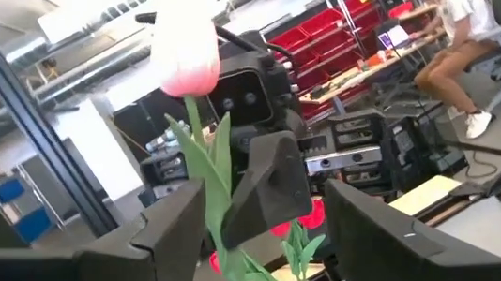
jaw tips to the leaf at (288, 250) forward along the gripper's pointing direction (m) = 0.27
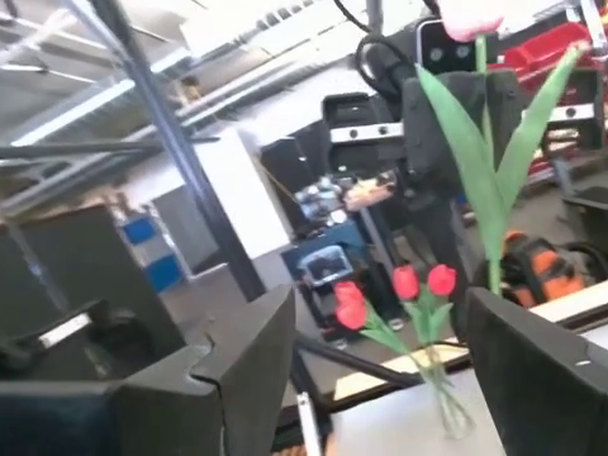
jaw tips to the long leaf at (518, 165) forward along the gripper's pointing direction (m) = 0.11
